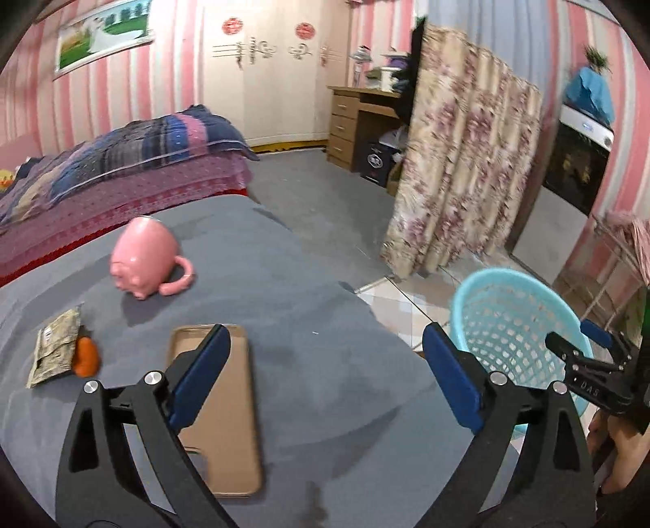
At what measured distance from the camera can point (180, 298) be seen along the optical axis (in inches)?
9.36

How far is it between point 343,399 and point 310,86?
2818 millimetres

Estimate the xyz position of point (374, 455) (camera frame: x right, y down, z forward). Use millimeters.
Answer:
(36, 143, 139)

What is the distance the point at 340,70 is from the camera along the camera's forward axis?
2225 millimetres

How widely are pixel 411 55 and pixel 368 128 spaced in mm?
862

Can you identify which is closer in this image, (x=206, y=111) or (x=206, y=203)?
(x=206, y=203)

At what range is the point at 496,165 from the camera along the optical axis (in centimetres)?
84.6

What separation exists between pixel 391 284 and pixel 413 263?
0.14 metres

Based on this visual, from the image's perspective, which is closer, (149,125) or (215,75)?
(149,125)

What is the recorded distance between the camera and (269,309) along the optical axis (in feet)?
0.78

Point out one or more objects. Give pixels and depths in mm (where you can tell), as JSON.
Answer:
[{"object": "basket", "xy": [508, 280], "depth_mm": 306}, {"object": "flat grey wrapper", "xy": [55, 351]}, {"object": "wooden desk", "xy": [358, 122], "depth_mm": 1790}, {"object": "striped quilt", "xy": [134, 154], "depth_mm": 777}, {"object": "pink pig-shaped mug", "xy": [142, 258], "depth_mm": 211}, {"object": "tan phone case", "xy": [232, 418], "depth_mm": 151}]

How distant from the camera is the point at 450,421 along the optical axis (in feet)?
0.51

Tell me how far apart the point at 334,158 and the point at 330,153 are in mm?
68

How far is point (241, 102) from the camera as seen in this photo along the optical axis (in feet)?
6.51

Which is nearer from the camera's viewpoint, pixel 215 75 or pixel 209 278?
pixel 209 278

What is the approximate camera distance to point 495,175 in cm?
86.7

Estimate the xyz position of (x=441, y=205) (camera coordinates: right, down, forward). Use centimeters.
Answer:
(41.2, -18.7, 80.3)

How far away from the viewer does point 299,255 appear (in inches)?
12.29
